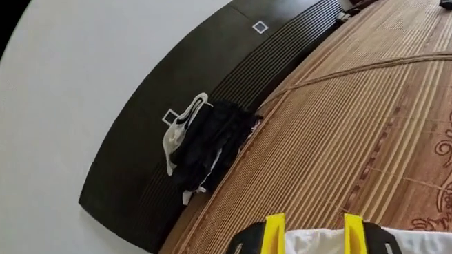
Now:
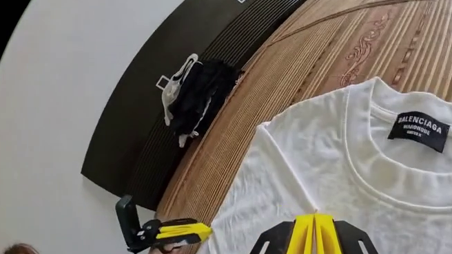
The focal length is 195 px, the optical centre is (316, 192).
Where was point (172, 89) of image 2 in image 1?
[175, 134]
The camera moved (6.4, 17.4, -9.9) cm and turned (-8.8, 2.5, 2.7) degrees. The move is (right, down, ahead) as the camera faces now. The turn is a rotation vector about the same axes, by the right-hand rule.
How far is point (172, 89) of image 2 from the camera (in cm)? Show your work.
In image 1: (175, 134)
Lens distortion: too large to triangulate
Depth ≈ 65.2 cm
